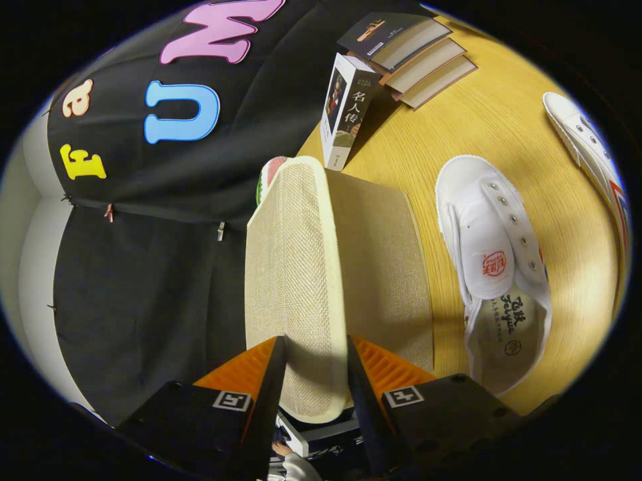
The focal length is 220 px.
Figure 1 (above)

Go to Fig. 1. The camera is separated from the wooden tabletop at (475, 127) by 18 centimetres.
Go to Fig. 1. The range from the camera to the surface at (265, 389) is 8 centimetres.
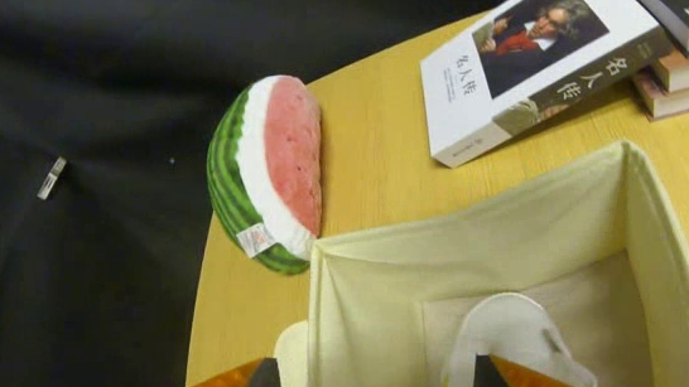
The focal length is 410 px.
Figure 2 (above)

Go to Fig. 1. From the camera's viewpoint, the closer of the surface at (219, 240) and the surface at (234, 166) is the surface at (234, 166).
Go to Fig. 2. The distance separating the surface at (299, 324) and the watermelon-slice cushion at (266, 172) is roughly 21 centimetres.
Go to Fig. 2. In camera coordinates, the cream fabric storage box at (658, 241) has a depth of 16 centimetres.
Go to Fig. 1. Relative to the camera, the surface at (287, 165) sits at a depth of 20 centimetres.
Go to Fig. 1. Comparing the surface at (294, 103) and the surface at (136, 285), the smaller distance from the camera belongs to the surface at (294, 103).
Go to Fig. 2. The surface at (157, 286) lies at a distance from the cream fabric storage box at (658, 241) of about 98 centimetres.
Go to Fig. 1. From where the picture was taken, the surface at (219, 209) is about 108 centimetres away.
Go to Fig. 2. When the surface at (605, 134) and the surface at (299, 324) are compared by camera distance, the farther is the surface at (299, 324).
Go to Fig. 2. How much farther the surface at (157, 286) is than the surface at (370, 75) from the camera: 27 centimetres.
